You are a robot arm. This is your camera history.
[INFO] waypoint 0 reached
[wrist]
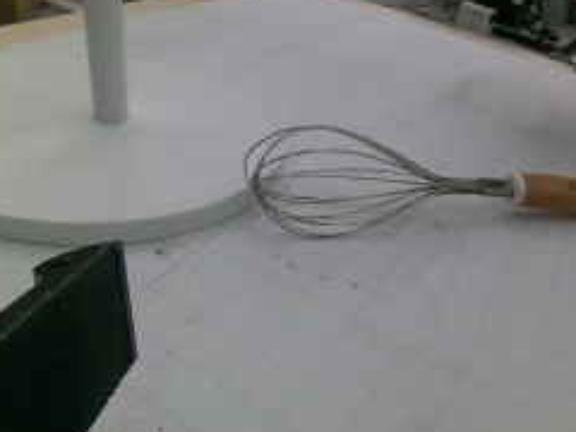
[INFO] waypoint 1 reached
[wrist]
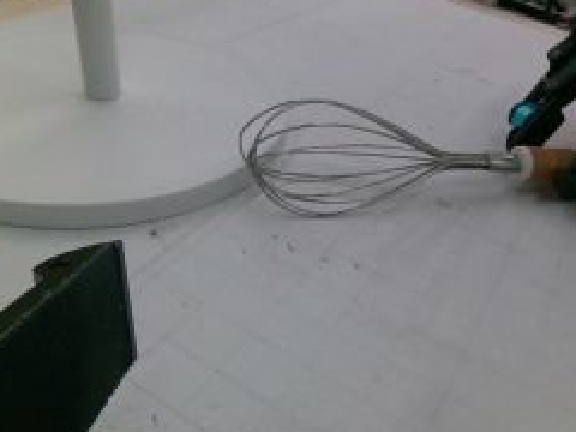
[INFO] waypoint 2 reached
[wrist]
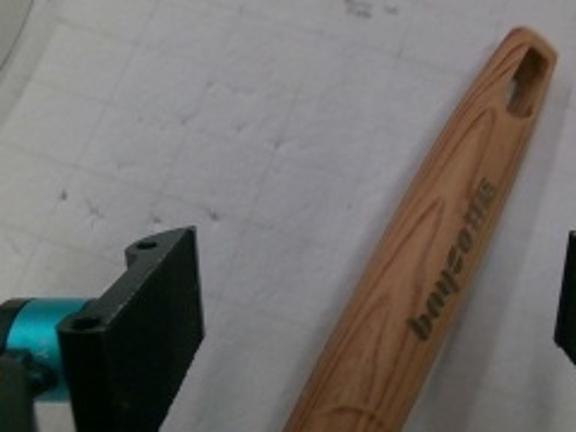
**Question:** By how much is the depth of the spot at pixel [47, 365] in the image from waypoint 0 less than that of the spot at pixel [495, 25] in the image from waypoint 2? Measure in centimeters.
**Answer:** 7.8 cm

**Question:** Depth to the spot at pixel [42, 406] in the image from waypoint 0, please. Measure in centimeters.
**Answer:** 6.8 cm

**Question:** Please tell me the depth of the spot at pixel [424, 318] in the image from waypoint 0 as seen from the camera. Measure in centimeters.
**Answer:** 22.4 cm

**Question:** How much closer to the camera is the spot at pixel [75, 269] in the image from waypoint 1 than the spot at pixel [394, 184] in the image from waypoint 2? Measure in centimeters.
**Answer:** 5.5 cm

